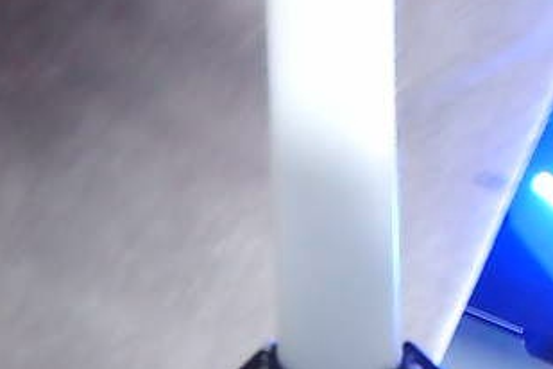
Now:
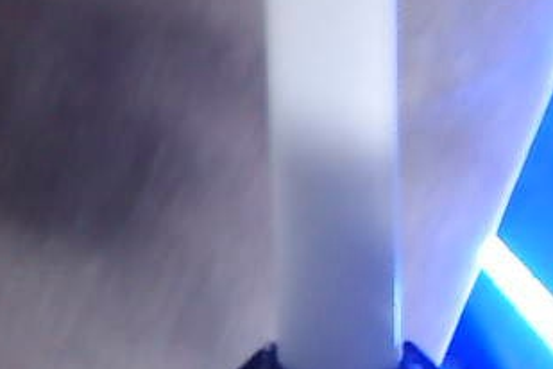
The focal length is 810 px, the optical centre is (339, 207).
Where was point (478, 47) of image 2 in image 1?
out of view
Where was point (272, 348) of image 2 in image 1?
on the gripper
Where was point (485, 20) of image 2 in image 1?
out of view
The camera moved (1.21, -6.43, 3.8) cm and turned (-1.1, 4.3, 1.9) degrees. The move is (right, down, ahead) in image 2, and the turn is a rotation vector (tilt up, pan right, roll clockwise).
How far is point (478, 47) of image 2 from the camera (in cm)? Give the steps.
In image 1: out of view, so can't triangulate
Depth by eye ≈ 19.5 cm
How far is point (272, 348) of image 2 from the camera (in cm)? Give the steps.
In image 1: it moves with the camera, so can't triangulate
Depth by eye ≈ 13.0 cm
